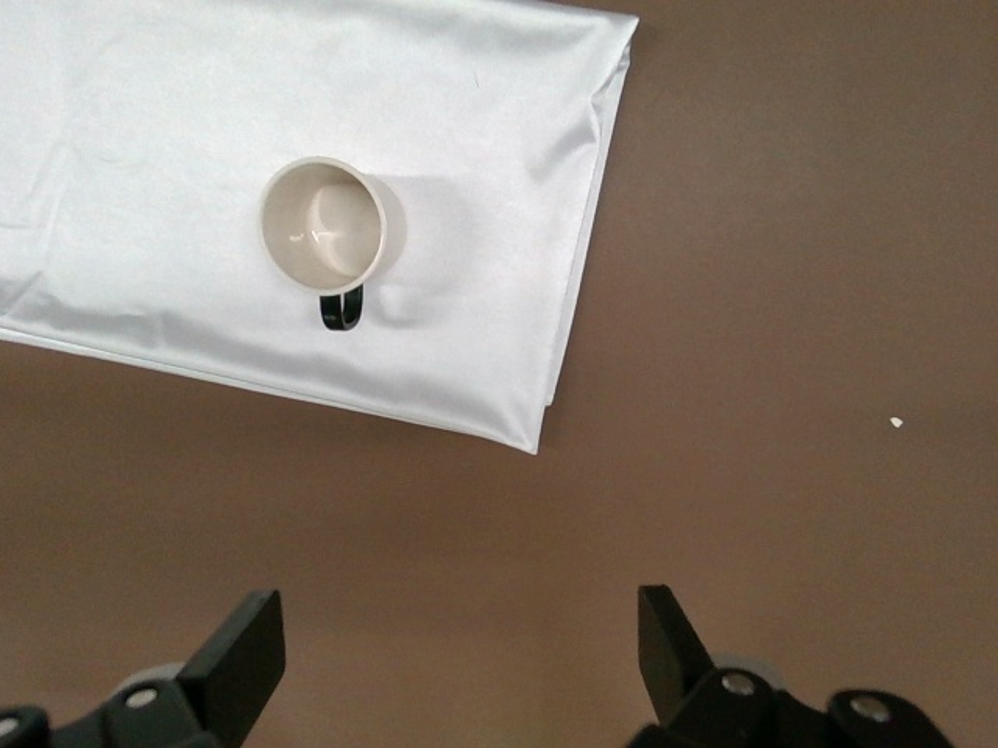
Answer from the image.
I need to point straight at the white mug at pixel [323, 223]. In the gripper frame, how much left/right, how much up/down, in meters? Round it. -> Left 0.14 meters; up 0.15 meters
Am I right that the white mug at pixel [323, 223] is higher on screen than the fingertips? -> Yes
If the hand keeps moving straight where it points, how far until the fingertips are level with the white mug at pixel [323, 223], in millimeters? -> 365 millimeters
